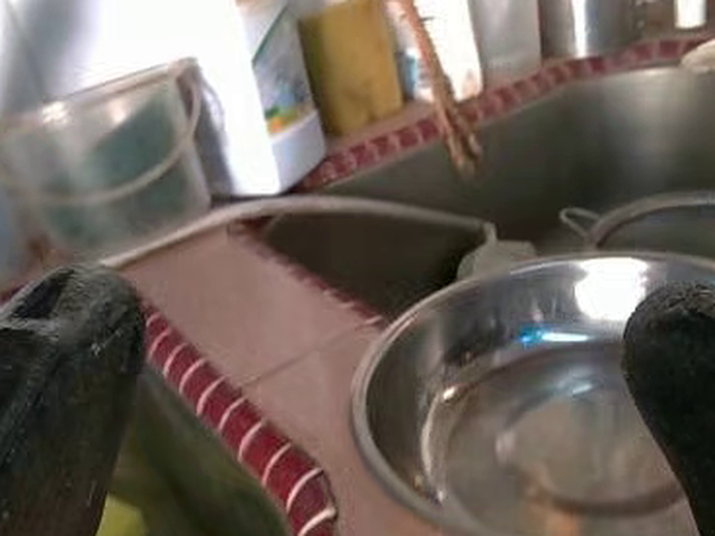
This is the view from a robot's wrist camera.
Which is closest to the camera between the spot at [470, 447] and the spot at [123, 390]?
The spot at [123, 390] sits closer.
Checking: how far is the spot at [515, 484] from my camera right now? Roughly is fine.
Its depth is about 243 millimetres.
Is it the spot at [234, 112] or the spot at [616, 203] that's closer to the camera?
The spot at [234, 112] is in front.
